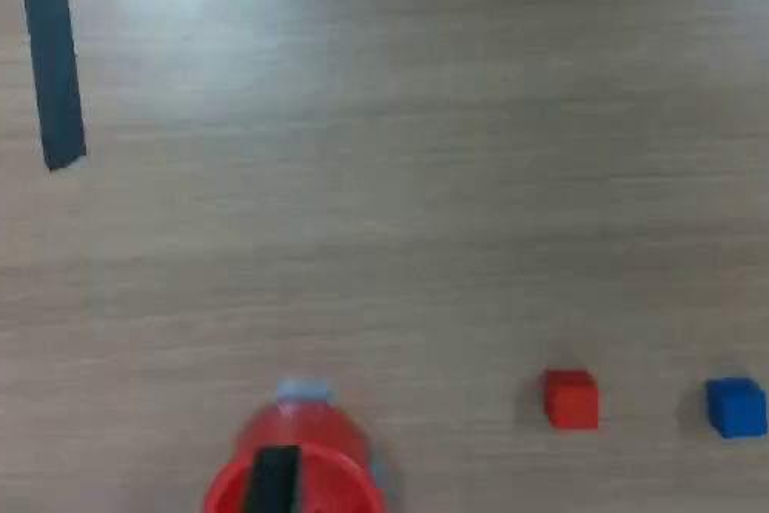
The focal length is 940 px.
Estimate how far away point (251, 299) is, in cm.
54.3
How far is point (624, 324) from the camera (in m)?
0.553
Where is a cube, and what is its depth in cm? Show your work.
Location: (737, 401)
Opposite edges: (734, 377), (739, 437)
Size in the image = √((739 − 734)² + (437 − 377)²) = 60 px
Physical size ≈ 3.4 cm
Distance from the camera = focal length × physical size ÷ size in the image = 940 × 3.4 ÷ 60 = 53.3 cm
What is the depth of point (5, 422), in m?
0.548
